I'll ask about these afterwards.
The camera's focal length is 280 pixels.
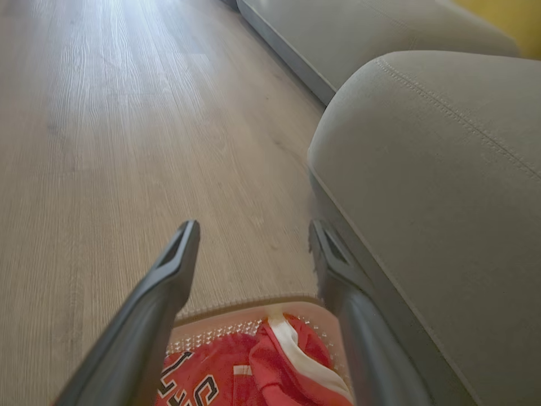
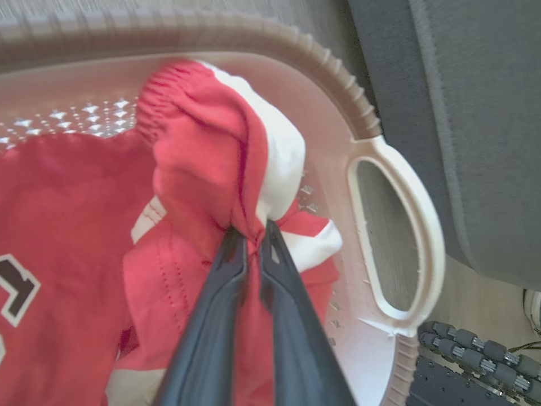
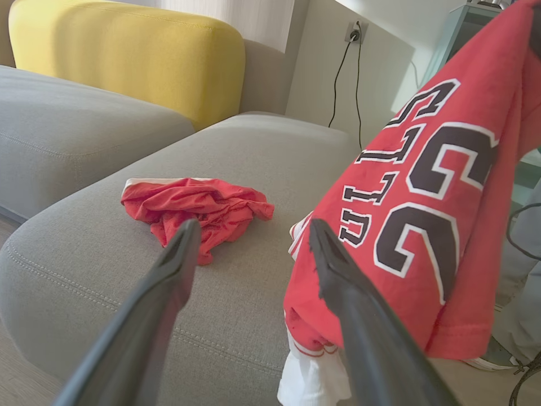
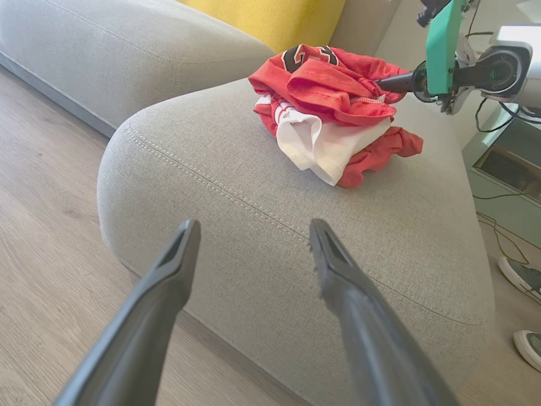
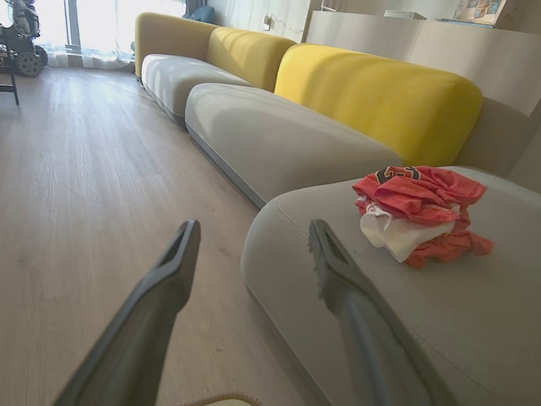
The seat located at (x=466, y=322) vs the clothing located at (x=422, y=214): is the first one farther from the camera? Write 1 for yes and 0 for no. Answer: 0
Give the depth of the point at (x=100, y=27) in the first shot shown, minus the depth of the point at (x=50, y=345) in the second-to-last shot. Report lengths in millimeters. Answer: 612
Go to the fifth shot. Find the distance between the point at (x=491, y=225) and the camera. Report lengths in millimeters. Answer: 645
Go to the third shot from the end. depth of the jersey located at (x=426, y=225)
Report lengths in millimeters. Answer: 139
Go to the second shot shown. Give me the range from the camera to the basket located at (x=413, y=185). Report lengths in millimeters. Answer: 122
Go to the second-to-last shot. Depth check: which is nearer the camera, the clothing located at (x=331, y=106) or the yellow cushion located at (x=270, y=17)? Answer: clothing
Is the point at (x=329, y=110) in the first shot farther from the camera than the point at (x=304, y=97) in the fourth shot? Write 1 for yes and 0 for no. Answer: 1
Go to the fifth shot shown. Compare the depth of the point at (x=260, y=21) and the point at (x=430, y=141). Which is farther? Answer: point at (x=260, y=21)
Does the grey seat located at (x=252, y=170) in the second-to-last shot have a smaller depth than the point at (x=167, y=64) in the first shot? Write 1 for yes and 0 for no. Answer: 1
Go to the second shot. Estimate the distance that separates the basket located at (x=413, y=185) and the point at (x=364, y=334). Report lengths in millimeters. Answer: 108
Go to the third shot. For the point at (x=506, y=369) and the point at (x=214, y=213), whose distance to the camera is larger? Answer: point at (x=506, y=369)
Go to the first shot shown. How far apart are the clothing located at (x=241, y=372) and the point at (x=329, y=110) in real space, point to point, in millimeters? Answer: 420
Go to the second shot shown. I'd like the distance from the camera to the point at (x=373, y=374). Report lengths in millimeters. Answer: 174
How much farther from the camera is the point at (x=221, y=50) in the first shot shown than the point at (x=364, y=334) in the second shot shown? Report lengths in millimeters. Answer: 924
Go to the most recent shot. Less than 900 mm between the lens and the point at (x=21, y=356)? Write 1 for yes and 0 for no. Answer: 1
